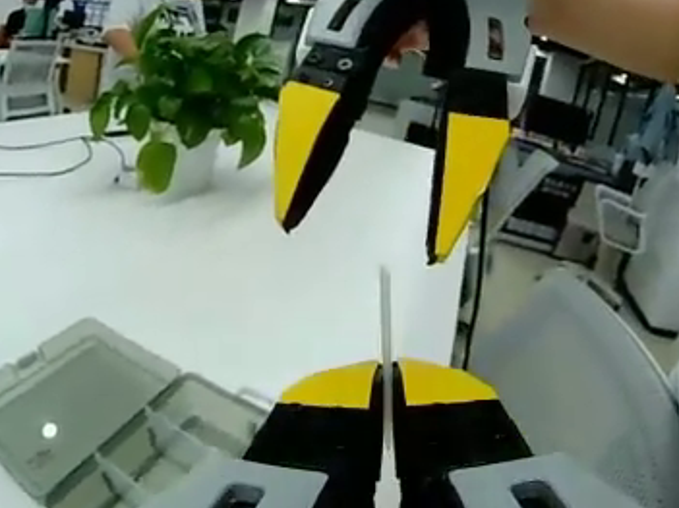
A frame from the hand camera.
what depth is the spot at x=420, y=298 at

544mm

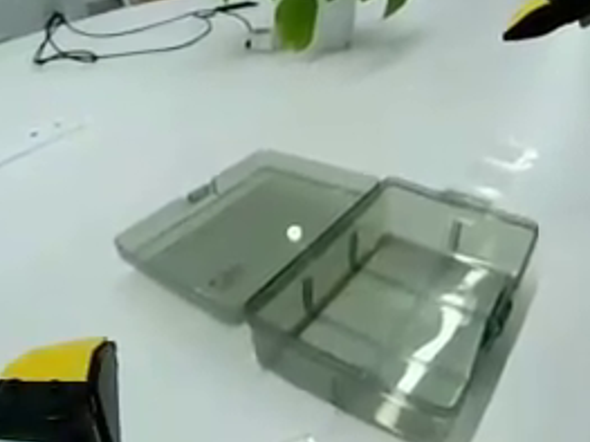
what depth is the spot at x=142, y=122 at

519mm

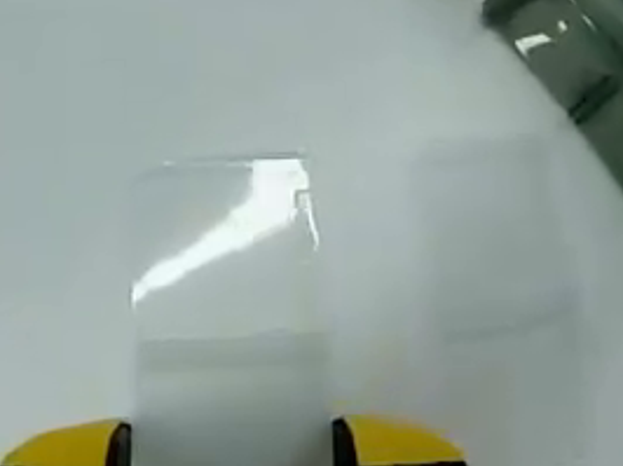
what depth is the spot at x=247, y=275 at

134mm

